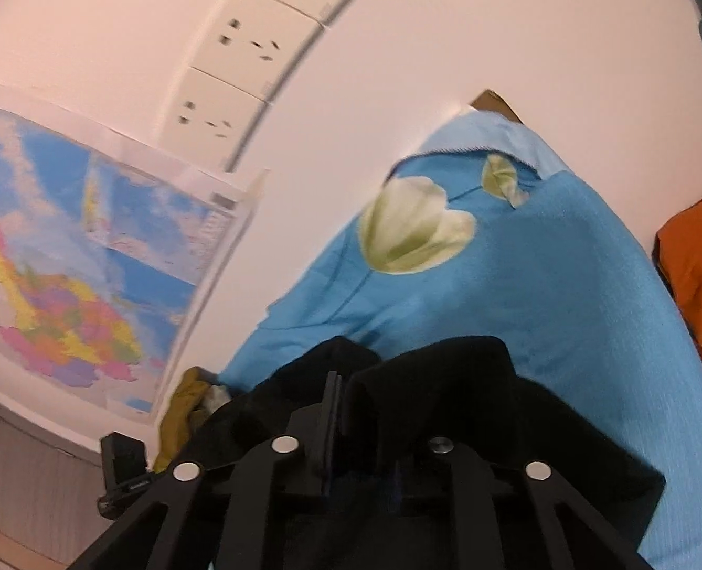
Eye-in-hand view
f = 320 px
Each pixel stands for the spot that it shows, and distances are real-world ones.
Now find how far the point at 395,227 is from the point at 142,465. Roughly is fine. Tell me briefly.
Answer:
roughly 18 inches
What's the z-distance of the point at 592,255 from the camera? Roughly is fine. Tell me briefly.
Answer:
Maybe 6 inches.
The point at 572,508 to the point at 184,253, how far? Roughly is fine. Tell me briefly.
Answer:
I get 16 inches.
closer to camera: the point at 395,227 or the point at 267,266? Tell me briefly.
Answer:
Should be the point at 395,227.
I need to know which is nearer the camera, the point at 184,253 or the point at 572,508. Tell me briefly.
Answer:
I'd say the point at 572,508.
How far is the point at 267,266 located from the point at 491,105? Roughly is fine. Tell me briefly.
Answer:
roughly 12 inches
